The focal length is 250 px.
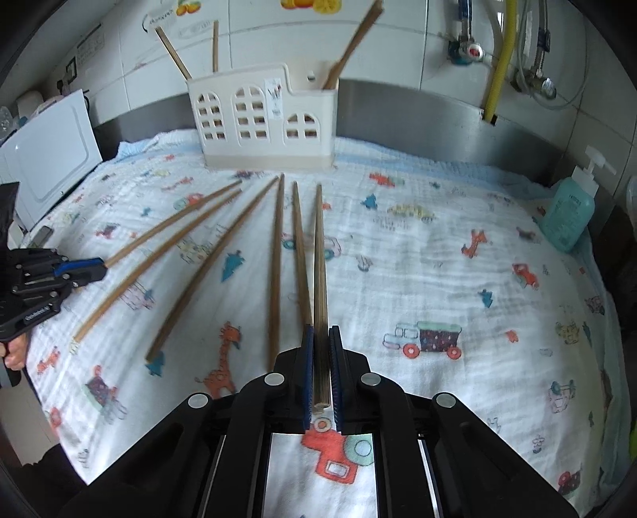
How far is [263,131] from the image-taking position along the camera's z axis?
0.258 m

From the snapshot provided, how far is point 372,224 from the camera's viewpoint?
22.6 centimetres

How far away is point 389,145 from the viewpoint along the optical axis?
357mm

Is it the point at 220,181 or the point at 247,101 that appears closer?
the point at 247,101

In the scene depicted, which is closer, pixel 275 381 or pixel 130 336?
pixel 275 381

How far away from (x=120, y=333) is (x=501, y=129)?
0.555m

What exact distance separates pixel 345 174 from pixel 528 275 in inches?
9.74

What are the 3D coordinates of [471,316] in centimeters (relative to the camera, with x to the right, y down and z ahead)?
(11.8, 3.5, 15.9)

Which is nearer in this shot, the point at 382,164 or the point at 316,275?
the point at 316,275

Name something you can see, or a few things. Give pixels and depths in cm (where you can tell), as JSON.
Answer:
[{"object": "teal soap pump bottle", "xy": [569, 215]}, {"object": "white appliance", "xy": [52, 159]}, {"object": "cream house-shaped utensil holder", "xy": [262, 120], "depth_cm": 24.7}, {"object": "steel backsplash", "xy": [418, 115], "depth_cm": 30.5}]

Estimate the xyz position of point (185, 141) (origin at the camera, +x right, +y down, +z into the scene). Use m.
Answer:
(-0.262, -0.257, 0.384)

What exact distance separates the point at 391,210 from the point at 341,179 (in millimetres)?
78

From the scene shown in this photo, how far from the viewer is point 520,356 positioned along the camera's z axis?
0.131 metres

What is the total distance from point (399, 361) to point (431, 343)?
27 mm

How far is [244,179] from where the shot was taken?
28.2 cm

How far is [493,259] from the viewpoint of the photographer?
19.7 cm

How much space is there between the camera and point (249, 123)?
0.251m

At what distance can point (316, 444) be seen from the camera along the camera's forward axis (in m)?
0.108
